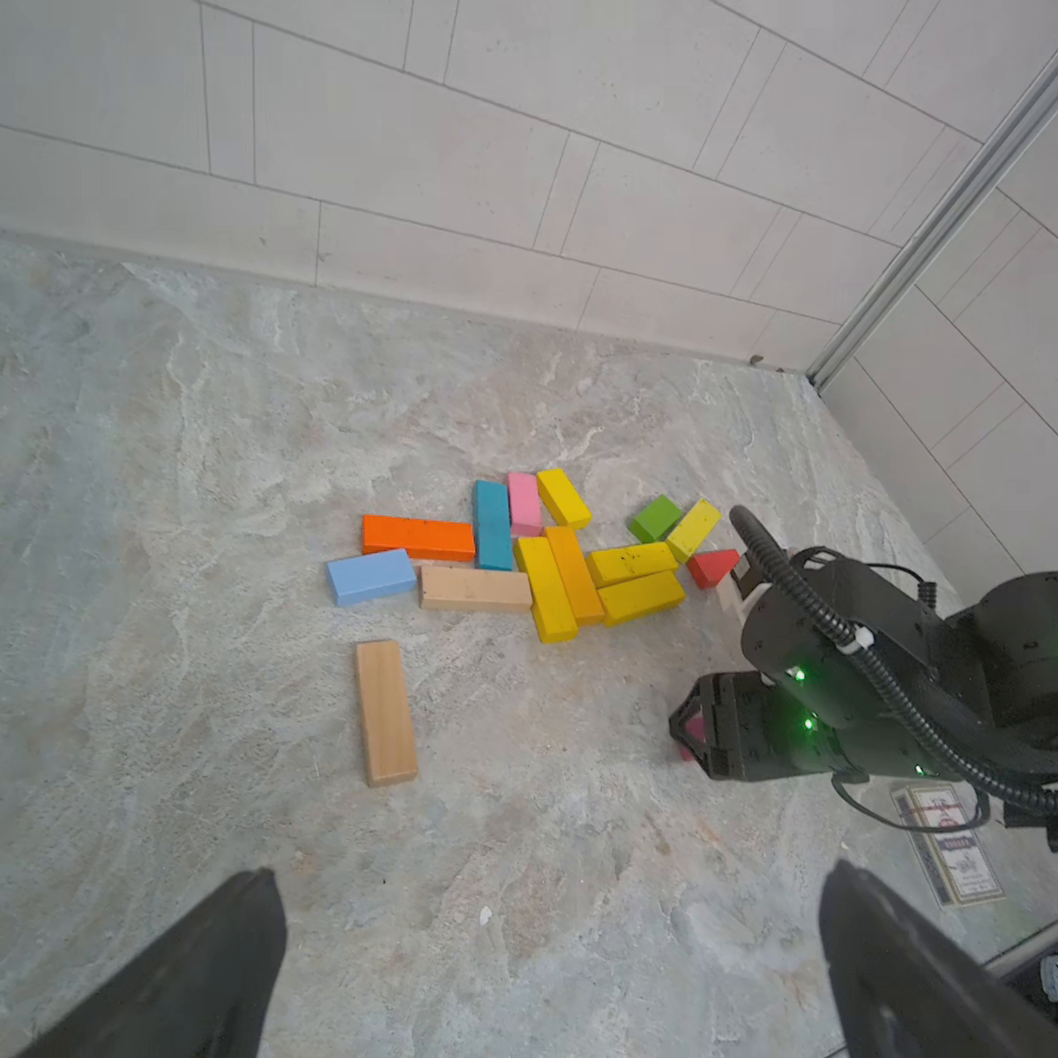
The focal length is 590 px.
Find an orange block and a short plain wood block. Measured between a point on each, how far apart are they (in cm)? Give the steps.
Orange block: pixel (423, 538), depth ~ 46.3 cm
Short plain wood block: pixel (452, 585), depth ~ 44.9 cm
Offset in the image plane ~ 4.2 cm
Depth offset = 46.3 - 44.9 = 1.4 cm
Total distance = sqrt(offset in the image plane**2 + depth offset**2) = sqrt(4.2**2 + 1.4**2) = 4.4 cm
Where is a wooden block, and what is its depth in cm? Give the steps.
Location: (388, 725)
Edges: (380, 641), (393, 783)
Size in pixels = sqrt((393 - 380)**2 + (783 - 641)**2) = 143 px
Physical size ~ 8.6 cm
Distance from the camera = focal length * physical size / size in pixels = 590 * 8.6 / 143 = 35.5 cm
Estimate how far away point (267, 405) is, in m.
0.486
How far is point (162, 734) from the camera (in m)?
0.331
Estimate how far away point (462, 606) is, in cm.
44.7
